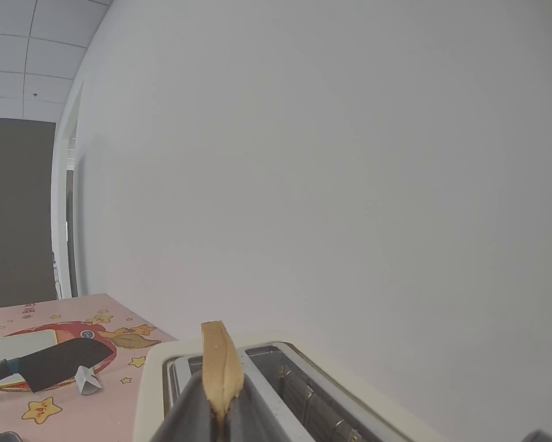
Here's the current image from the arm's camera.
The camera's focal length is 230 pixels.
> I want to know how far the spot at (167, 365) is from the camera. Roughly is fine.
12 cm
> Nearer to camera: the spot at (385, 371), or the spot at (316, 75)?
the spot at (385, 371)
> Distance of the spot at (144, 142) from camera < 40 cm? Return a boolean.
false
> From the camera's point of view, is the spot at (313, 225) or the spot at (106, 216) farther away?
the spot at (106, 216)
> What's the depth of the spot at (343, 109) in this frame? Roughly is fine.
27 cm
